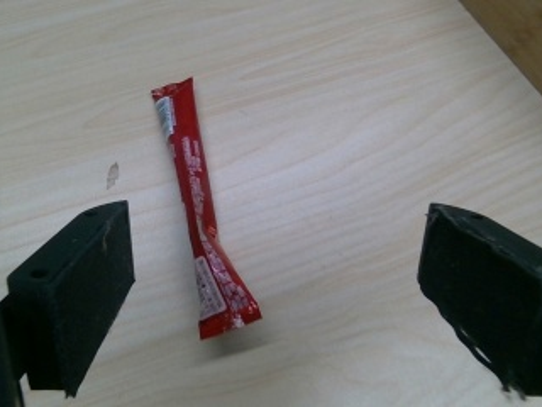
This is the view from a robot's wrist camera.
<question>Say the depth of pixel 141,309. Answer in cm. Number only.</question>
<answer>16.9</answer>
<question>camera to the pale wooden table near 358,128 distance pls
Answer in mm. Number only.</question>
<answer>225</answer>
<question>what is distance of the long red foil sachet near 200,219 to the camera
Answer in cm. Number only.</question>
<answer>17.8</answer>
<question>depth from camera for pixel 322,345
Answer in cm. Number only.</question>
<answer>17.0</answer>
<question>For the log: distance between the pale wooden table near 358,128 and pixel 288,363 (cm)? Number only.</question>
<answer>13.9</answer>
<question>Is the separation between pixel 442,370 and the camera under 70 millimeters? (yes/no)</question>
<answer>no</answer>
